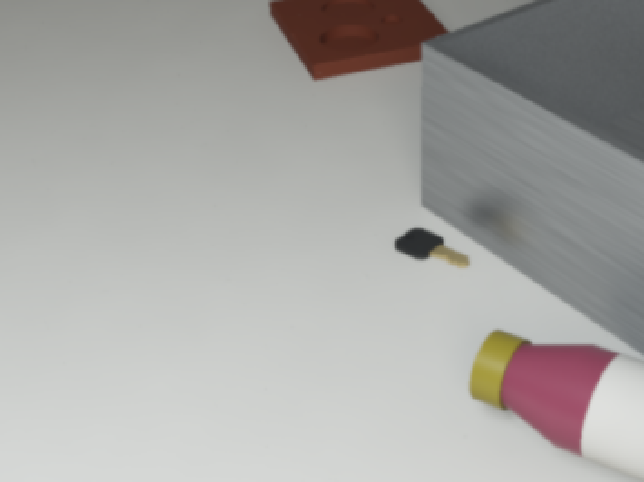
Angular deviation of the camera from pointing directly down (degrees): 56
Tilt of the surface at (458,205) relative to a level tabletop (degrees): 90
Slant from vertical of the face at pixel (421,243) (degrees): 89
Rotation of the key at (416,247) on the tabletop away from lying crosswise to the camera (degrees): 41
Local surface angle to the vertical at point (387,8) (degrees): 89
